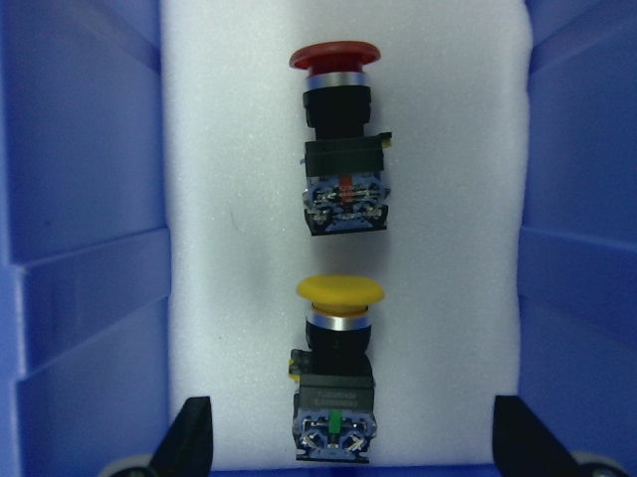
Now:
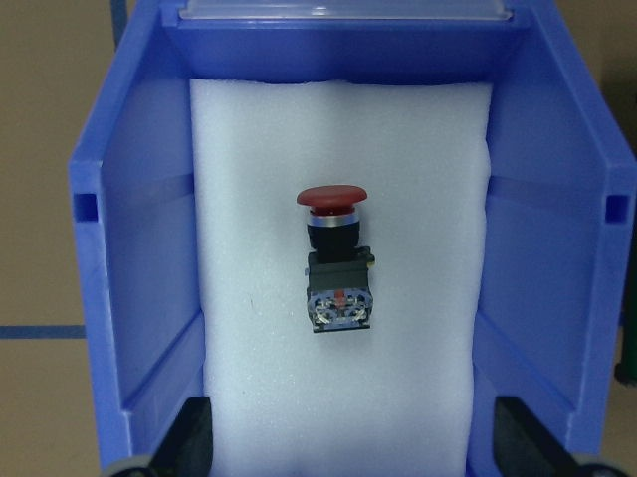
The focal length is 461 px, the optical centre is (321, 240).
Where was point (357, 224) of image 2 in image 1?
[368, 90]
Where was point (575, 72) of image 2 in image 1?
out of view
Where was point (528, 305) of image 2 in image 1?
[606, 165]
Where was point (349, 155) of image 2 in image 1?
[356, 22]
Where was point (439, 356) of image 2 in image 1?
[473, 287]
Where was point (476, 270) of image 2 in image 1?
[518, 171]
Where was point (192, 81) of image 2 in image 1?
out of view
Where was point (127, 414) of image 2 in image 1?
[19, 272]
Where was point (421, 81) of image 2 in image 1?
out of view
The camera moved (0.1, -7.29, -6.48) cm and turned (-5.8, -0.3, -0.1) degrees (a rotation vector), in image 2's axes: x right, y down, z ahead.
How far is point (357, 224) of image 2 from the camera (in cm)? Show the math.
Match in image 1: (368, 90)
Lens distortion: small
Corrected for the turn = (368, 90) rotated by (5.8, 0.3, 0.1) degrees = (373, 36)
Disparity in y = 36 − 224 = -188 px
Pixels from centre = 36 − 240 = -204 px
Depth = (focal length × move down − pixels from centre × move ahead) ÷ disparity = (461 × (-7.29) − (-204) × (-6.48)) ÷ (-188) = (-3360.69 − 1321.92) ÷ (-188) = -4682.61 ÷ (-188) = 24.9 cm
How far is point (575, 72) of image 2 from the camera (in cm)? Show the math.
Match in image 1: out of view, so can't triangulate
Estimated depth ≈ 18.9 cm
